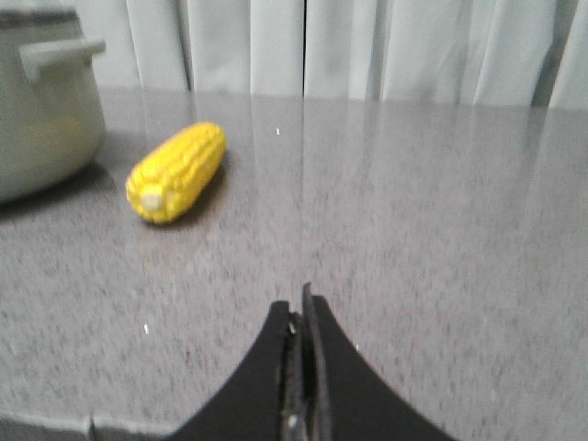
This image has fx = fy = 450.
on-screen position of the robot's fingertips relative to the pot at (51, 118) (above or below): below
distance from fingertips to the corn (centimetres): 24
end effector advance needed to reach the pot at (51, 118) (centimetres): 27
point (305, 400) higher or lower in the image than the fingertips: lower
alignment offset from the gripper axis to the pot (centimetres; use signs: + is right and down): -20, -1
